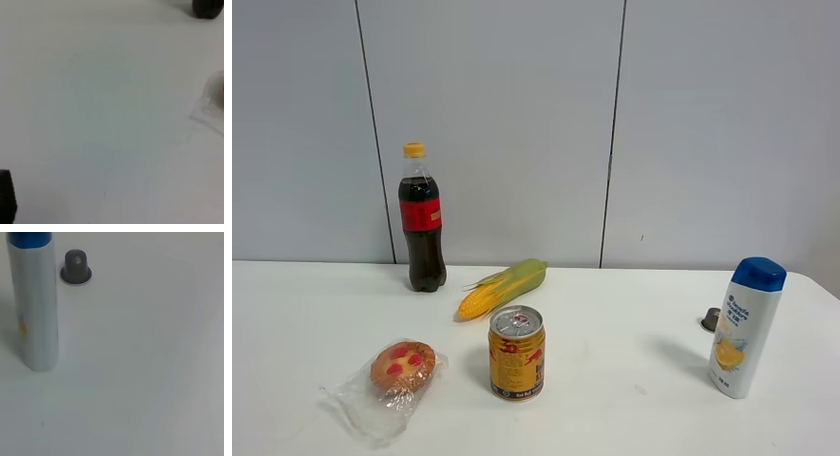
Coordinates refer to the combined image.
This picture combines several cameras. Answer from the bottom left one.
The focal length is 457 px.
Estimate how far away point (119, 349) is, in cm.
46.2
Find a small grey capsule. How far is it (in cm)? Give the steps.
Position in the image: (75, 266)
Edge pixels: (75, 249), (75, 284)
Span in the image = 284 - 249 = 35 px
Physical span ≈ 3.8 cm
Distance = focal length * physical span / span in the image = 457 * 3.8 / 35 = 49.6 cm
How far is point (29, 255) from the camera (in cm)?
33.0
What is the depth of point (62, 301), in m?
0.501
